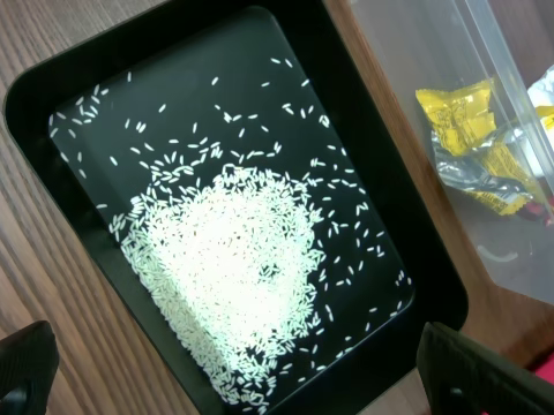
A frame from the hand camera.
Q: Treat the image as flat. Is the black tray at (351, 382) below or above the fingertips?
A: In the image, the black tray at (351, 382) is below the fingertips.
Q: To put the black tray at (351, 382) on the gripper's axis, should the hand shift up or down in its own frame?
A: Go down.
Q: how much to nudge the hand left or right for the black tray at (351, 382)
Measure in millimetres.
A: It's 77 millimetres right.
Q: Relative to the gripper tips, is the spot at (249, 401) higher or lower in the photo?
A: In the photo, the spot at (249, 401) appears lower than the gripper tips.
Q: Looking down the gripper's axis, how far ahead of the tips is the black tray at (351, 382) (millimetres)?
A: Approximately 107 millimetres.
